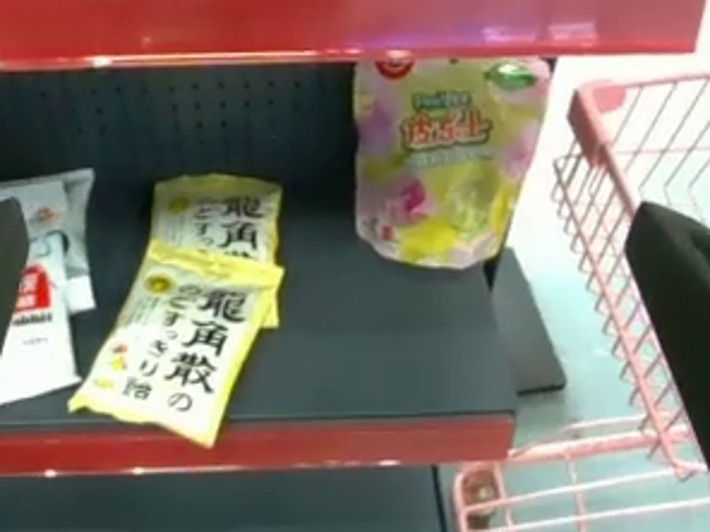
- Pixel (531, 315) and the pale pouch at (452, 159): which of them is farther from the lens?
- Pixel (531, 315)
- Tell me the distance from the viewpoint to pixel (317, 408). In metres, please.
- 0.680 metres
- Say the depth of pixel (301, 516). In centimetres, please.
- 101.4 centimetres
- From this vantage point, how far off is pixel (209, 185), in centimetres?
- 81.6 centimetres
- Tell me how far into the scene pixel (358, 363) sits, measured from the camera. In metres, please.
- 0.713 metres
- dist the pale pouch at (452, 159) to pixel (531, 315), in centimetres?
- 66.4 centimetres
